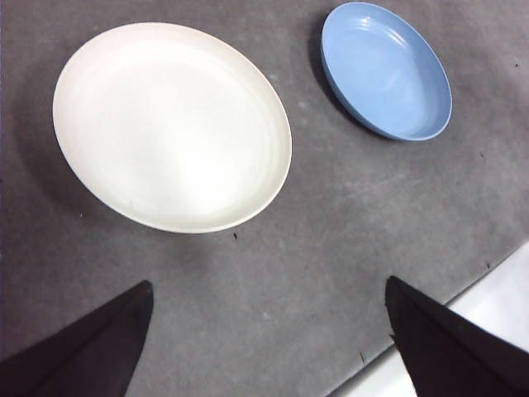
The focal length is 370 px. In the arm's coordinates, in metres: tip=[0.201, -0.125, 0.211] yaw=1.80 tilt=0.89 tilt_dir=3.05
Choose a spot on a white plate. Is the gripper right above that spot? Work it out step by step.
White plate: pixel (173, 131)
Going straight down, the gripper lands at: (179, 346)
Error right in the image ≈ -0.026 m
Error up in the image ≈ 0.180 m
Image right, in the arm's axes = (cos(yaw), sin(yaw)) = (cos(1.80), sin(1.80)) = (-0.227, 0.974)
Image up, in the arm's axes = (-sin(yaw), cos(yaw)) = (-0.974, -0.227)
Move = error right × image right + error up × image up = -0.026 × (-0.227, 0.974) + 0.180 × (-0.974, -0.227) = (-0.169, -0.066) m
Target = tip + move = (0.201, -0.125) + (-0.169, -0.066) = (0.032, -0.191) m
Length of the move = √((-0.169)² + (-0.066)²) = 0.181 m
Lined up (within 0.02 m)? 0.181 ≥ 0.02, so no
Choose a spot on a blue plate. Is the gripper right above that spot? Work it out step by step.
Blue plate: pixel (384, 72)
Going straight down, the gripper lands at: (179, 346)
Error right in the image ≈ 0.230 m
Error up in the image ≈ 0.345 m
Image right, in the arm's axes = (cos(yaw), sin(yaw)) = (cos(1.80), sin(1.80)) = (-0.227, 0.974)
Image up, in the arm's axes = (-sin(yaw), cos(yaw)) = (-0.974, -0.227)
Move = error right × image right + error up × image up = 0.230 × (-0.227, 0.974) + 0.345 × (-0.974, -0.227) = (-0.388, 0.146) m
Target = tip + move = (0.201, -0.125) + (-0.388, 0.146) = (-0.187, 0.021) m
Length of the move = √((-0.388)² + 0.146²) = 0.415 m
Lined up (within 0.02 m)? 0.415 ≥ 0.02, so no
